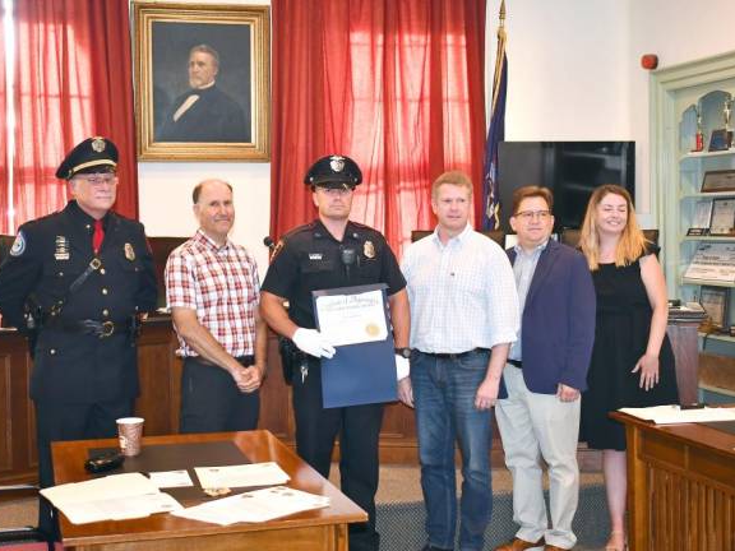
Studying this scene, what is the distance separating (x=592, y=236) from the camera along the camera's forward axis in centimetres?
424

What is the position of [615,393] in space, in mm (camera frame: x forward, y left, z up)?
(4238, -1043, -496)

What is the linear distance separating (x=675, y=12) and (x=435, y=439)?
456cm

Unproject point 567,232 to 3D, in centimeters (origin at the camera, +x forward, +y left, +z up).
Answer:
(512, -101, 22)

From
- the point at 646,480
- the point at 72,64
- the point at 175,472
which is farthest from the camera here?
the point at 72,64

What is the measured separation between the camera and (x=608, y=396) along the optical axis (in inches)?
167

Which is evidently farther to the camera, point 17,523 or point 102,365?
point 17,523

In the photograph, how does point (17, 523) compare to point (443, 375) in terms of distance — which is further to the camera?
point (17, 523)

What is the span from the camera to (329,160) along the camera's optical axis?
3788 millimetres

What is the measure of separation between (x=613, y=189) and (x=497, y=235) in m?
1.39

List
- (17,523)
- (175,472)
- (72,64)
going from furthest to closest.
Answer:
(72,64), (17,523), (175,472)

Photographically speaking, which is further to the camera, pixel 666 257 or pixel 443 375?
pixel 666 257

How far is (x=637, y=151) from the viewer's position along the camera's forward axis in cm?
775

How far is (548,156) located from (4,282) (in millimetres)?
4614

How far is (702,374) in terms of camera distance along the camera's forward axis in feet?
23.1

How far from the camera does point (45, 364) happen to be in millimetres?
3638

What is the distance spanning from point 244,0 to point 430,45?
1399 mm

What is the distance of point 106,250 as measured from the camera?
3.74 meters

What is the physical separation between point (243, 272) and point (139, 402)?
1863 millimetres

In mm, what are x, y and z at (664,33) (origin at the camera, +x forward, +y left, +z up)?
(7413, -2182, 1778)

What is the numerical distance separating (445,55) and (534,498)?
13.9 feet

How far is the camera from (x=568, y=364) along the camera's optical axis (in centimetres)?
396

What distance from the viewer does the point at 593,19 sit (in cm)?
788
